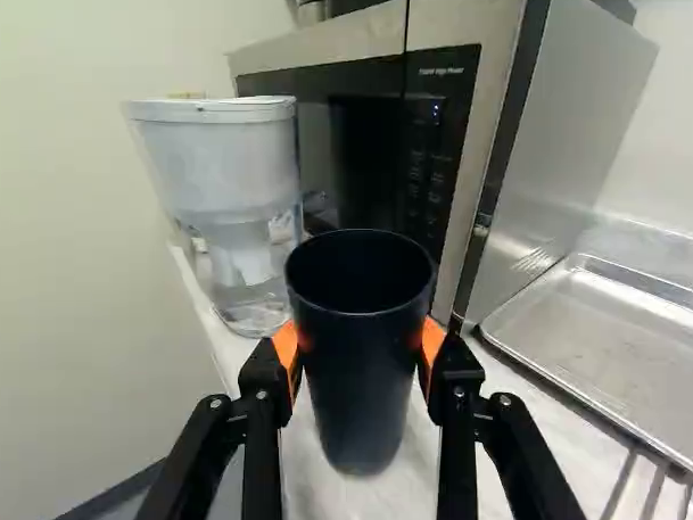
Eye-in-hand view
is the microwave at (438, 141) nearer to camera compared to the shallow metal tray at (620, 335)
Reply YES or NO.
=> YES
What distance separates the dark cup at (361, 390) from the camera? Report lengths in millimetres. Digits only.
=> 130
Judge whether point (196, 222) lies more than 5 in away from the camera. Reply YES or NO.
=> YES
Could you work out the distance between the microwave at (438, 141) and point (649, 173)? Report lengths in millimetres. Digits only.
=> 447
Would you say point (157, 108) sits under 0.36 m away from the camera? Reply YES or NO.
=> YES
